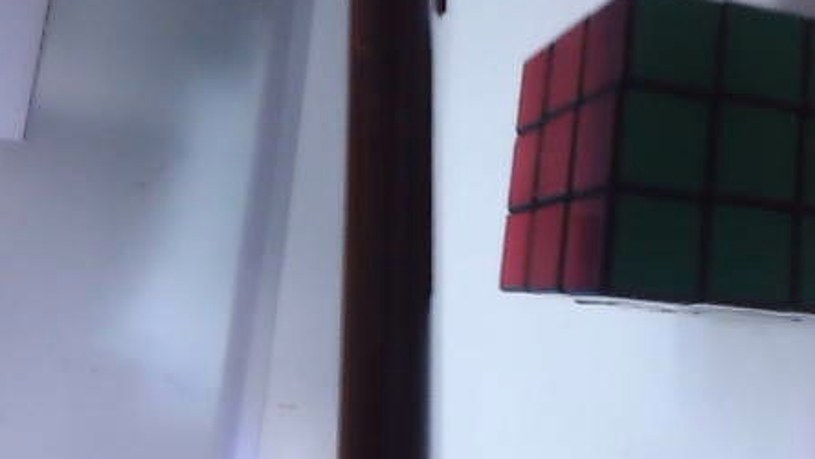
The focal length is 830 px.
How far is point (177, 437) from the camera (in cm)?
68.7
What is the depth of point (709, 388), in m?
0.22
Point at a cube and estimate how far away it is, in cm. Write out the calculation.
Location: (698, 147)
Edges: (688, 303), (710, 0)
Size in pixels = √((710 - 688)² + (303 - 0)²) = 304 px
Physical size ≈ 5.6 cm
Depth = focal length × physical size / size in pixels = 830 × 5.6 / 304 = 15.3 cm
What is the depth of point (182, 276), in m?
0.71
